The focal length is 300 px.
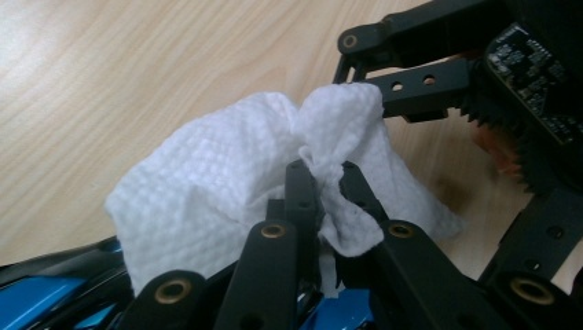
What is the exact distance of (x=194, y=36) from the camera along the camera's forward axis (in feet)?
0.578

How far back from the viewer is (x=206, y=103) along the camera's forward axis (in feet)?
0.515

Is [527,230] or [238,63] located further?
[238,63]

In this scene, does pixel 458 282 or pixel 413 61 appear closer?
pixel 458 282

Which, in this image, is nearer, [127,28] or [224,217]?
[224,217]

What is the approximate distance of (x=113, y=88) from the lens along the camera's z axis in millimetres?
153

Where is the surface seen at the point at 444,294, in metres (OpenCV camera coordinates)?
(0.025, 0.021, 0.048)

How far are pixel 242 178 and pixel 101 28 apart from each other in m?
0.151

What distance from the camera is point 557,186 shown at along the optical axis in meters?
0.077

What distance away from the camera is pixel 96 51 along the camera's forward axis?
0.162 metres

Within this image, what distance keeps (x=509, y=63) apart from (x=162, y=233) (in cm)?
10.3

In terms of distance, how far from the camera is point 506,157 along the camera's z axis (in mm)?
121

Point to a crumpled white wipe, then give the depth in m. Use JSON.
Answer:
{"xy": [220, 186], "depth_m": 0.086}

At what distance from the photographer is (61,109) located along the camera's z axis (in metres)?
0.144

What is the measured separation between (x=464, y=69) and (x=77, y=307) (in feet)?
0.443

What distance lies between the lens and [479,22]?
9.0 cm

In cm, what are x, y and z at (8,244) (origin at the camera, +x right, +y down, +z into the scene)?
(-11.1, 3.1, 11.7)

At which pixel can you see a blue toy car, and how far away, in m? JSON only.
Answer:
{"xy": [41, 294], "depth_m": 0.087}
